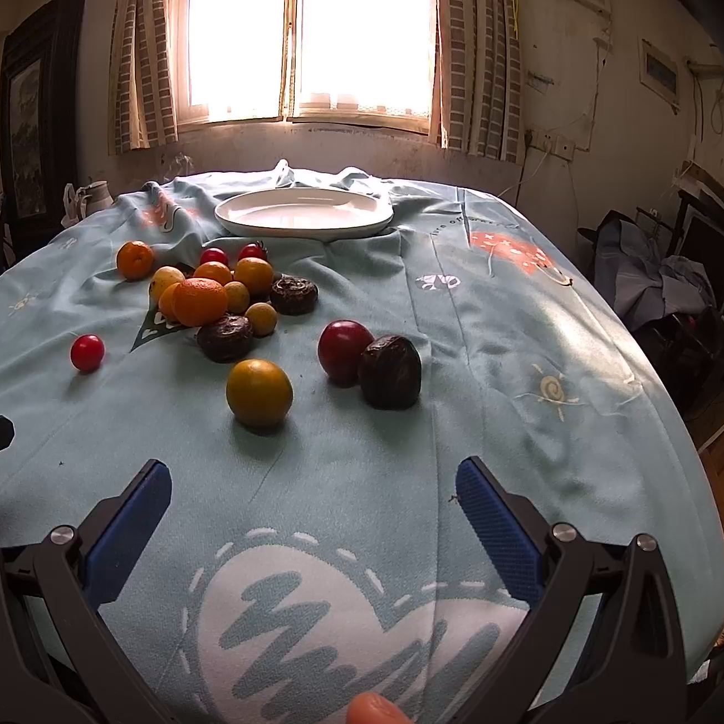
How wide is the yellow-orange fruit at [259, 392] from the gripper's point of view (mm)? Tell me briefly.
About 39 mm, judging by the image.
For my depth test, please say which of the yellow-orange fruit at [259, 392] and the dark red fruit at [345, 350] is the farther object. Answer in a sentence.
I'd go with the dark red fruit.
Let me know the depth of the dark wrinkled fruit at [390, 371]. Give it in mm. Tell me briefly.
Close to 198 mm.
